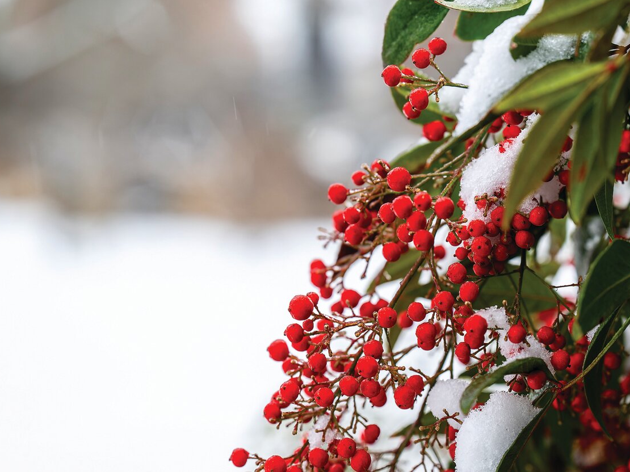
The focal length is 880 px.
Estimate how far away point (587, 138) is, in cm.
27.8
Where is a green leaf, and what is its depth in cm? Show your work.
Position in the image: (595, 145)
Edge pixels: (574, 222), (625, 65)
Span in pixels = √((625 − 574)² + (222 − 65)²) = 165 px
Physical span ≈ 5.2 cm
Depth = focal length × physical span ÷ span in pixels = 880 × 5.2 ÷ 165 = 27.7 cm
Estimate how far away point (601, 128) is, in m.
0.274
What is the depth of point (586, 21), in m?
0.274
